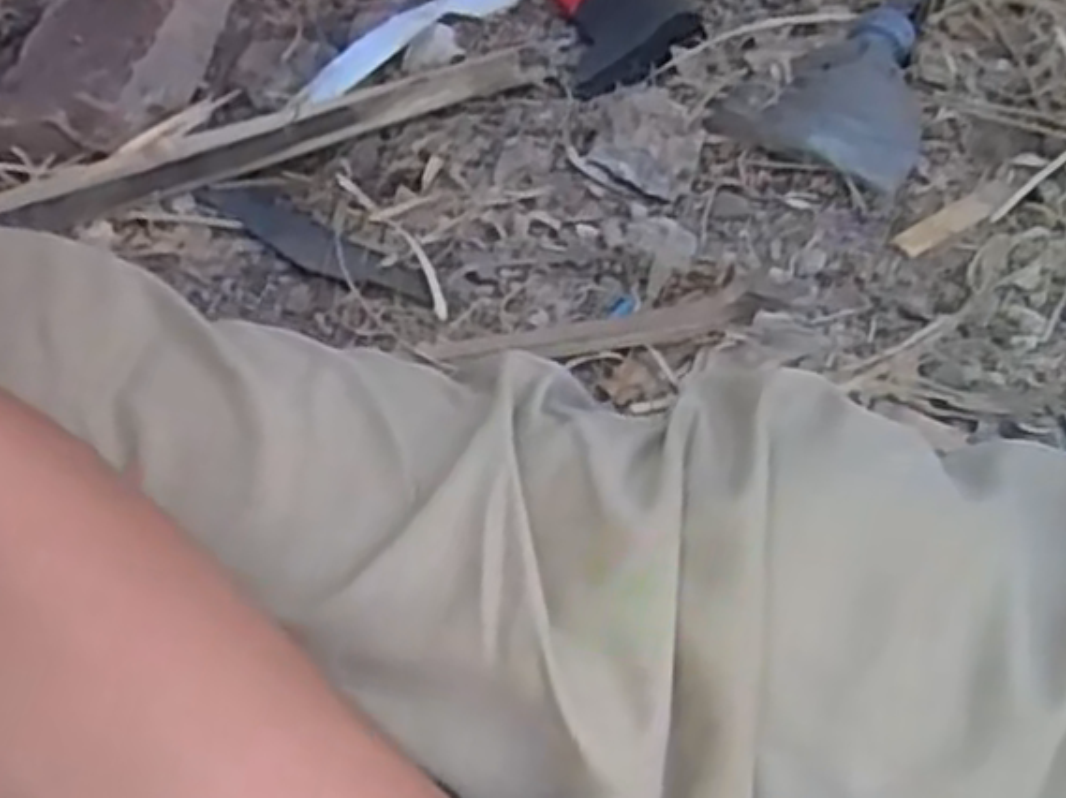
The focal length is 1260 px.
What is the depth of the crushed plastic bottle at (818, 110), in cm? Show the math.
Edges: (713, 122), (922, 122)
Physical size ≈ 11.0 cm
Size in the image = 922 − 713 = 209 px
Distance from the camera = focal length × physical size / size in the image = 1260 × 11.0 / 209 = 66.3 cm
